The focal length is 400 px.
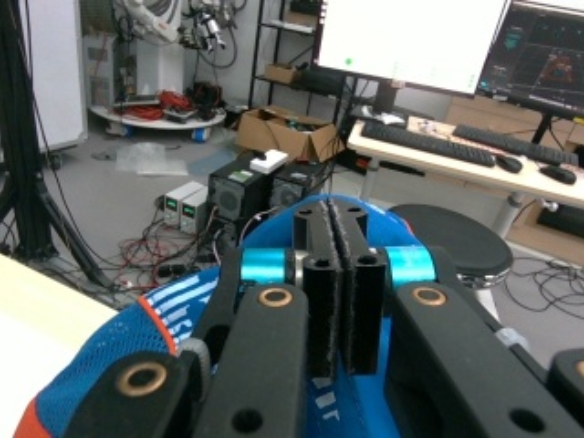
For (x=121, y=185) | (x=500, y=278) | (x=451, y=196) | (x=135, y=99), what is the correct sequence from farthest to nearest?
(x=135, y=99)
(x=121, y=185)
(x=451, y=196)
(x=500, y=278)

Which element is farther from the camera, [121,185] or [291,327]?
[121,185]

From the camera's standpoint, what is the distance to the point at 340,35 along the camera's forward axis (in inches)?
55.90

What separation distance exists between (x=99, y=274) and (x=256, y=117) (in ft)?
4.972

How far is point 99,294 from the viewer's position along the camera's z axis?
1.376 m

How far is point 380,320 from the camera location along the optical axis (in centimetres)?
8.8

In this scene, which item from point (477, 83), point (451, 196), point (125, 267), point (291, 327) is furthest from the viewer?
point (451, 196)

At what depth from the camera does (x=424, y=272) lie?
0.088m

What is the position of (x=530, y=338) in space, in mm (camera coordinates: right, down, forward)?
(922, 463, 1546)

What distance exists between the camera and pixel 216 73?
10.205ft

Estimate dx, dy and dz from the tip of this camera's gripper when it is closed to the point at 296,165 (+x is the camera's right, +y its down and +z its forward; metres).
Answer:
(0.013, -0.254, 1.714)

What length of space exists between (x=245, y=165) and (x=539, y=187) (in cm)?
104.7

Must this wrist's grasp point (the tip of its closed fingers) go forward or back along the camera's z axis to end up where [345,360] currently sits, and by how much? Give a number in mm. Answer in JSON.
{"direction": "back", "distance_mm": 21}

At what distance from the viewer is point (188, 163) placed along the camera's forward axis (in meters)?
2.421

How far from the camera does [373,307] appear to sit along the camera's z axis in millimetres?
86

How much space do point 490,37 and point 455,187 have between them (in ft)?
2.034

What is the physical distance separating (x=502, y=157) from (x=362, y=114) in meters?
0.521

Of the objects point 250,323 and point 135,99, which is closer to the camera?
point 250,323

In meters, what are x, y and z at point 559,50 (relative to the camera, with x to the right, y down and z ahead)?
(0.884, -0.559, 1.319)

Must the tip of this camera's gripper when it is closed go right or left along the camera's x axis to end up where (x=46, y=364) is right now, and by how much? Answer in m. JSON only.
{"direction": "left", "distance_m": 0.257}

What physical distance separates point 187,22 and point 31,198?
178.4 centimetres

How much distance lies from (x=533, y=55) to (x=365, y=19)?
58.3cm

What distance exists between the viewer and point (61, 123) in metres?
2.074

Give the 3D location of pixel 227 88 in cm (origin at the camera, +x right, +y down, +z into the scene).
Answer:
(-51.4, -103.3, 312.8)

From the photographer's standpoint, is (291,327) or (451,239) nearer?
(291,327)

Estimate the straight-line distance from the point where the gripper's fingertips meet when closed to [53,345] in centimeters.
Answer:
42.2

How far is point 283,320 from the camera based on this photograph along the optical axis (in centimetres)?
6.5
